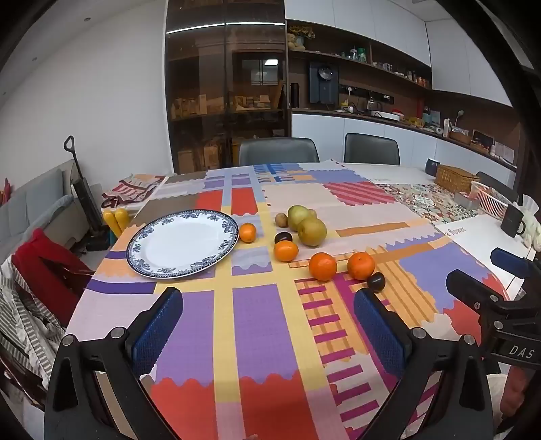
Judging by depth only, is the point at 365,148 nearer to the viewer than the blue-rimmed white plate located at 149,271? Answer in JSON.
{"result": false}
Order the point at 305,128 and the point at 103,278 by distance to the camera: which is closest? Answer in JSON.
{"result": "point at 103,278"}
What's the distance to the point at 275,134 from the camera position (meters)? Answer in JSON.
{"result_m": 1.434}
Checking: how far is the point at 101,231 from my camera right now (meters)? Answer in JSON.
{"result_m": 1.563}
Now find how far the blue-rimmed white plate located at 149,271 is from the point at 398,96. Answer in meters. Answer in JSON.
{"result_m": 2.477}
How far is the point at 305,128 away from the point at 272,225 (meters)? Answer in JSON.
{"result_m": 1.095}
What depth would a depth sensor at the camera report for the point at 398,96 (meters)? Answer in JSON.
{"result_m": 1.529}
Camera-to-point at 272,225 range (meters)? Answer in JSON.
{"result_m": 0.408}
